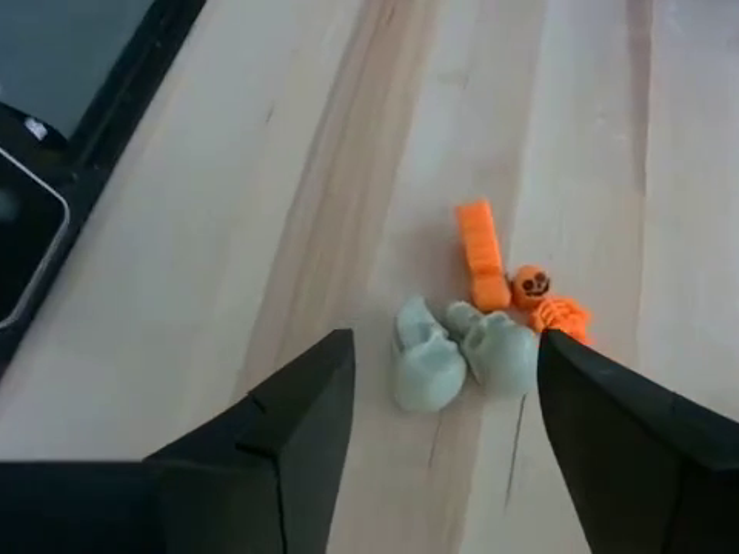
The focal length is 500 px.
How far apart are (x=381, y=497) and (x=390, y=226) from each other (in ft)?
0.279

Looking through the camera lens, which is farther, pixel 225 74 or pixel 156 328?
pixel 225 74

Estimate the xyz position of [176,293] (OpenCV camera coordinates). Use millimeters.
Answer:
(-61, 5, 164)

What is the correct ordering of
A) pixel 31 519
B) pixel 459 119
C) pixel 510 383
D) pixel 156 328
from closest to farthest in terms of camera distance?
1. pixel 31 519
2. pixel 510 383
3. pixel 156 328
4. pixel 459 119

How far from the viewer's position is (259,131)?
188mm

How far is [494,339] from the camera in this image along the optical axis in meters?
0.139

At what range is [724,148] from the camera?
0.183 metres

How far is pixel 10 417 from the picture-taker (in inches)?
5.95

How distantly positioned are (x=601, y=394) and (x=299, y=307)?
104 mm

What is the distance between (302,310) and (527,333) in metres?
0.069

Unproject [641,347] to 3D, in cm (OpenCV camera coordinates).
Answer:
(8.7, 2.3, 15.5)

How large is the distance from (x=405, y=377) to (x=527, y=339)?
0.036 meters

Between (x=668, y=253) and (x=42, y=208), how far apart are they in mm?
200

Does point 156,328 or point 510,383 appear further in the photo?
point 156,328

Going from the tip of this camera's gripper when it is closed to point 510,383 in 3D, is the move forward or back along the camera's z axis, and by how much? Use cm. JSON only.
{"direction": "forward", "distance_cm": 3.1}

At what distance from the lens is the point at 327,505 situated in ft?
0.275

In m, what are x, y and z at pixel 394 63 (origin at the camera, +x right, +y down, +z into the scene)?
(0.010, -0.085, 0.200)

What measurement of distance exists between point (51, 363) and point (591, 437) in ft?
0.497

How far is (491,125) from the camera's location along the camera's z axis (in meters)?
0.188

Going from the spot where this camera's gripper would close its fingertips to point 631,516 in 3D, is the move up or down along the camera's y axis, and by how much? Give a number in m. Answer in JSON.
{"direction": "down", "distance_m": 0.017}

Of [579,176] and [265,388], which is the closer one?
[265,388]

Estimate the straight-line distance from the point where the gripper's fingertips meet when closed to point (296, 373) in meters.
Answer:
0.039

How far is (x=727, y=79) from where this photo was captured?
0.196m

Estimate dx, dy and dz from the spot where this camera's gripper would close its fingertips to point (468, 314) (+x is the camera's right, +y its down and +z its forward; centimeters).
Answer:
(1.0, -0.6, 4.0)

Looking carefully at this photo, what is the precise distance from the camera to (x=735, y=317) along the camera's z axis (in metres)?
0.158

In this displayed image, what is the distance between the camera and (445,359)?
13.8 centimetres

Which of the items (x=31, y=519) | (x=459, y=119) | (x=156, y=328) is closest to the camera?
(x=31, y=519)
